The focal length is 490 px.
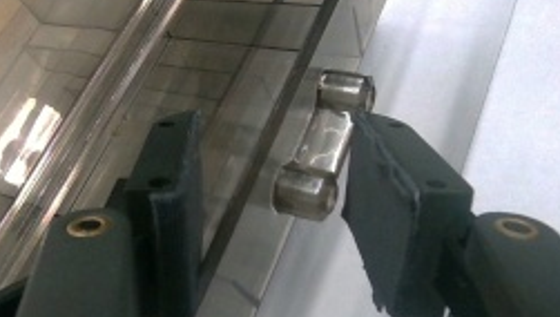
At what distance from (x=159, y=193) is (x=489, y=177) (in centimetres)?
13.9

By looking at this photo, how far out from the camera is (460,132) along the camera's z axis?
0.193m

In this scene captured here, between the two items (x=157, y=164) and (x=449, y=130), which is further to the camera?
(x=449, y=130)

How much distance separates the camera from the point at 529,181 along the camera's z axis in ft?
0.576

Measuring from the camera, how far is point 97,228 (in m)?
0.077

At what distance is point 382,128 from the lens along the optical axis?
0.103m

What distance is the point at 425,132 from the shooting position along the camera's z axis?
0.197 meters

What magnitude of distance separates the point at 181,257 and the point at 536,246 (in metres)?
0.056

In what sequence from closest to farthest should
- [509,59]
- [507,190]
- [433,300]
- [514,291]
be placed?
[514,291] → [433,300] → [507,190] → [509,59]

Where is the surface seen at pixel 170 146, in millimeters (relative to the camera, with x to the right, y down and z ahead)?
(-21, -2, 94)

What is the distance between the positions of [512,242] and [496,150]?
119 millimetres

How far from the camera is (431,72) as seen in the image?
0.693 feet

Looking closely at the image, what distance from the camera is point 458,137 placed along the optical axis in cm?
19.2

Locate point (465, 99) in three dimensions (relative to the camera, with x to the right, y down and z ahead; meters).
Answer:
(0.073, -0.023, 0.200)

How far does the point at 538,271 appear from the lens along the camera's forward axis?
0.069m

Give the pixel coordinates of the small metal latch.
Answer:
(317,143)

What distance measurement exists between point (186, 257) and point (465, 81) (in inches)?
6.30

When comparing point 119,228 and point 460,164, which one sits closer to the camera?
point 119,228
